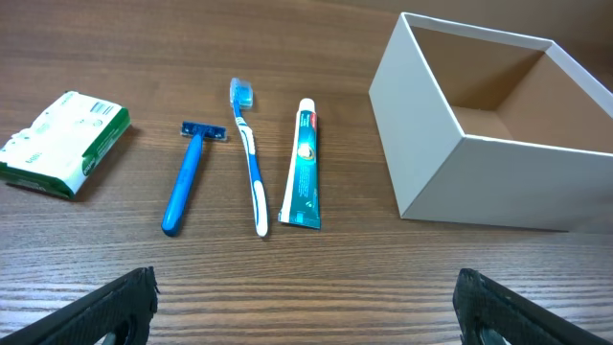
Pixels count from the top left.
How far into the scene is the spot at pixel x=356, y=276, counting from the camera?
Answer:
About 0.238 m.
If you stretched a string from the spot at pixel x=215, y=220 straight to the spot at pixel x=37, y=244, how long would it be?
Answer:
About 0.117 m.
Kindly provide the distance between the spot at pixel x=13, y=220 and the spot at pixel x=67, y=179.
Answer:
Roughly 0.045 m in a straight line.
The spot at pixel x=320, y=213 and the spot at pixel x=123, y=286: distance?
Answer:
They're about 0.198 m apart.
the depth at the spot at pixel x=215, y=220?
Answer:
It's about 0.246 m away.
Which one is farther, camera-wise: the spot at pixel x=123, y=286 or the spot at pixel x=13, y=220?
Answer:
The spot at pixel x=13, y=220, by depth.
What's the distance from my viewpoint to the spot at pixel x=37, y=244?
Answer:
0.209 m, roughly.
Looking at this photo, what's the depth of the spot at pixel x=67, y=179?
Answer:
It's roughly 0.219 m from the lens.
